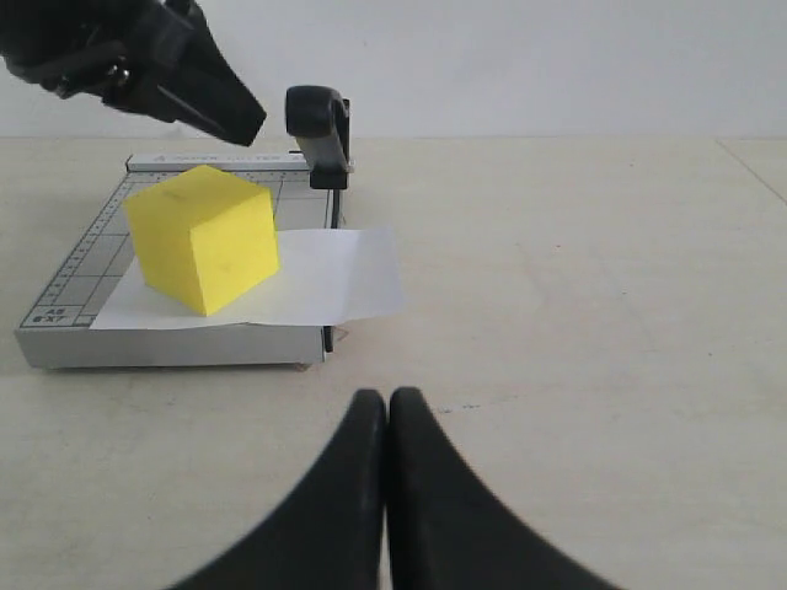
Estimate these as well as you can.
Operator: Teleop here, how wide is the yellow cube at (203, 228) so I can set the jaws in millimetres? Say it as you would aloud.
Robot: ninety millimetres
Operator: The yellow cube at (203, 228) is how far from the camera in millimetres? Say it as you would aloud.
Robot: three hundred thirty-seven millimetres
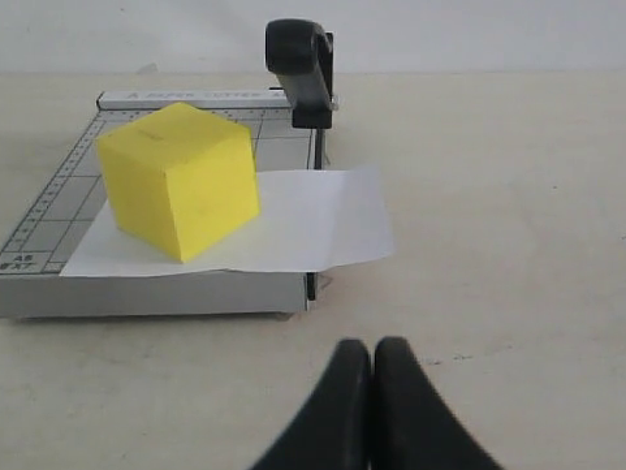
Operator: The paper at (322, 220) is how far from the camera in millimetres? Say it as you would aloud.
Robot: three hundred ninety-eight millimetres
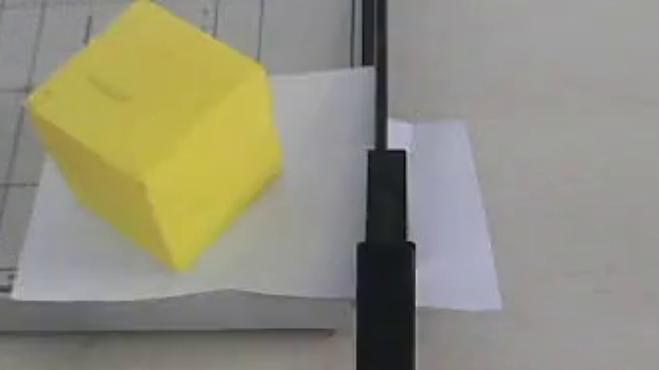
Operator: The yellow cube at (155, 127) is how far from the camera in millimetres? Say it as you would aloud.
Robot: three hundred twenty-eight millimetres
